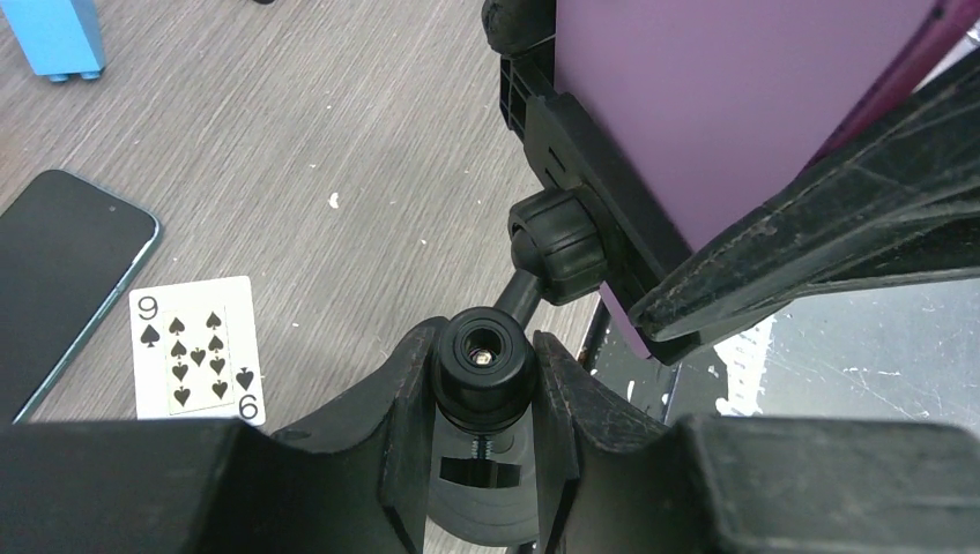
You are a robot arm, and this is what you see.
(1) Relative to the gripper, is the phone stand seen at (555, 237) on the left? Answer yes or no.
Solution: No.
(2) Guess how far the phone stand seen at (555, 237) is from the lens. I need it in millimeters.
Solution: Close to 114 mm.
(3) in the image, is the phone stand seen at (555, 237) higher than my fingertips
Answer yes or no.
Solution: Yes.
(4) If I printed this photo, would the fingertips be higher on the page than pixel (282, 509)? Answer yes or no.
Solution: Yes.
